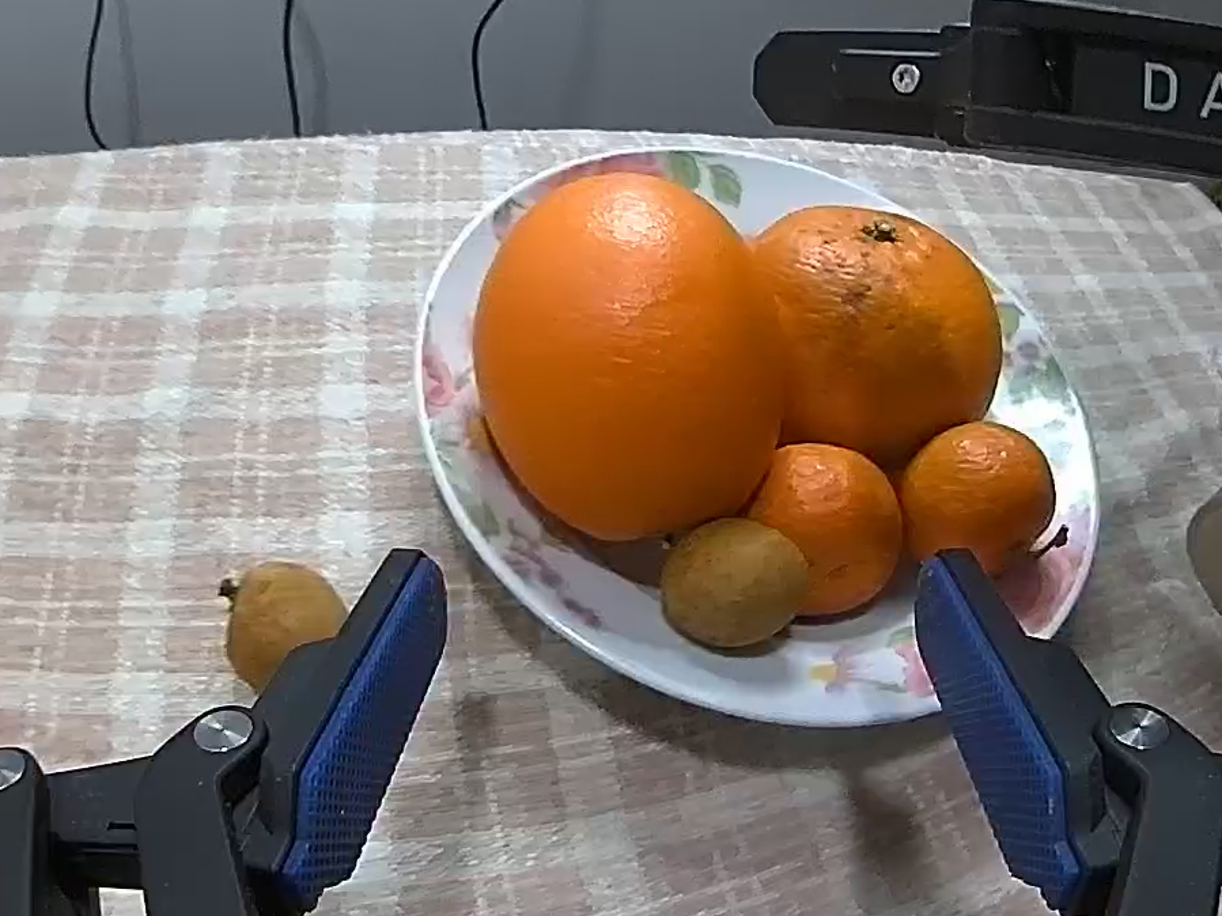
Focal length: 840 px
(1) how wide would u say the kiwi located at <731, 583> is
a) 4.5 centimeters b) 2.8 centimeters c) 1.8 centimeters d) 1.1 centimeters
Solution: b) 2.8 centimeters
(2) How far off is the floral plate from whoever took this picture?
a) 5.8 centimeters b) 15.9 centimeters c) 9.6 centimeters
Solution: b) 15.9 centimeters
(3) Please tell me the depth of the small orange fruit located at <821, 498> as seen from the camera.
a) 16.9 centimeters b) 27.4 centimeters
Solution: a) 16.9 centimeters
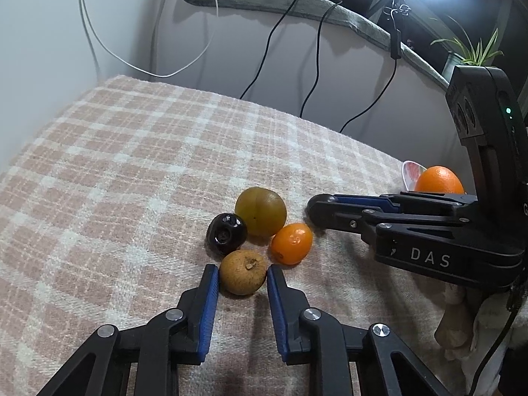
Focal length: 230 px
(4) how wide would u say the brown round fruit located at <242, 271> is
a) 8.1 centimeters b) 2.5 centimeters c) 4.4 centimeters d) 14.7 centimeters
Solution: b) 2.5 centimeters
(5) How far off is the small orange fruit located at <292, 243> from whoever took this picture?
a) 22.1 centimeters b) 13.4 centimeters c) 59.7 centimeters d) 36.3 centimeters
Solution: b) 13.4 centimeters
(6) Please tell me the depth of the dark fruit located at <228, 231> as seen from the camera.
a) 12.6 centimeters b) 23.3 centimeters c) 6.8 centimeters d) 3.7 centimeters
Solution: a) 12.6 centimeters
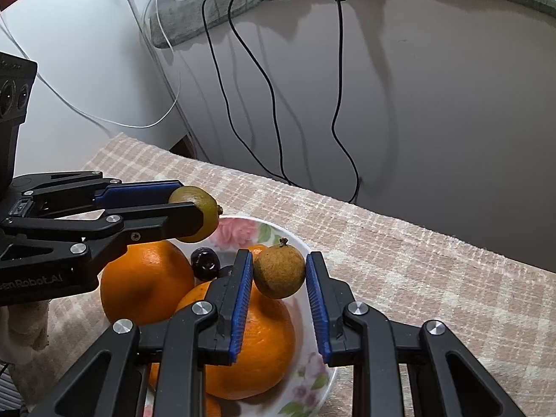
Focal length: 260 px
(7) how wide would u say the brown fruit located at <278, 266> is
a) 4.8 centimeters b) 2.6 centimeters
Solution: b) 2.6 centimeters
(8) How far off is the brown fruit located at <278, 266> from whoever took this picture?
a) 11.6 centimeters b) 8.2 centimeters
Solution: a) 11.6 centimeters
